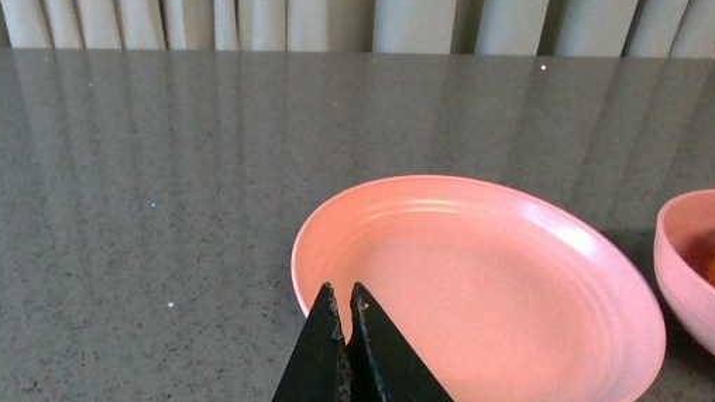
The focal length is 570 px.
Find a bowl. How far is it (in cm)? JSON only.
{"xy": [695, 220], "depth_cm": 33.3}
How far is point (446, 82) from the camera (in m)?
0.63
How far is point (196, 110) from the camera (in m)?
0.55
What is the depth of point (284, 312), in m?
0.32
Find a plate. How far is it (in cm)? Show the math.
Position in the image: (532, 319)
Edge pixels: (336, 196), (638, 396)
Apparent size = √((638 - 336)² + (396 - 196)²) = 362 px
Physical size ≈ 19.4 cm
Depth = focal length · physical size / apparent size = 570 · 19.4 / 362 = 30.5 cm
